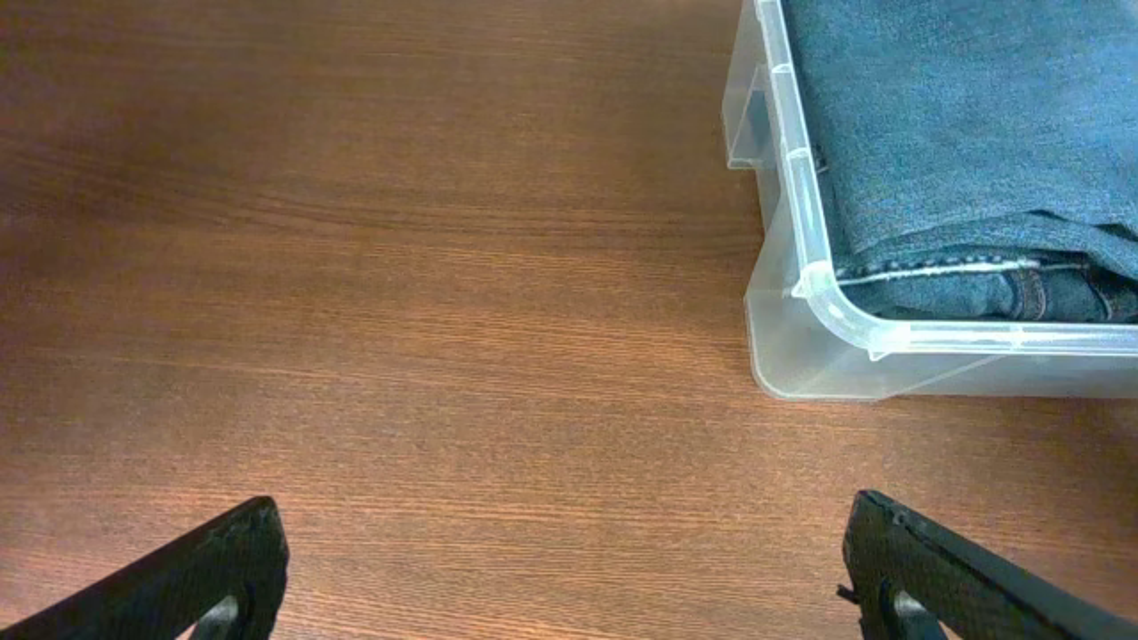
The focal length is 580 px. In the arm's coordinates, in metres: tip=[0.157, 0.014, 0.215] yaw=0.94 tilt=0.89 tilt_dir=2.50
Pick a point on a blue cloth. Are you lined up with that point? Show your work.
Blue cloth: pixel (969, 95)
Spot straight below the gripper: (565, 570)
Offset right in the image ≈ 0.192 m
Offset up in the image ≈ 0.206 m
Image right, in the arm's axes = (cos(yaw), sin(yaw)) = (cos(0.94), sin(0.94)) = (0.590, 0.808)
Image up, in the arm's axes = (-sin(yaw), cos(yaw)) = (-0.808, 0.590)
Move = offset right × image right + offset up × image up = 0.192 × (0.590, 0.808) + 0.206 × (-0.808, 0.590) = (-0.053, 0.277) m
Target = tip + move = (0.157, 0.014) + (-0.053, 0.277) = (0.104, 0.291) m
Distance to move = √((-0.053)² + 0.277²) = 0.282 m
Lined up (within 0.02 m)? 0.282 ≥ 0.02, so no
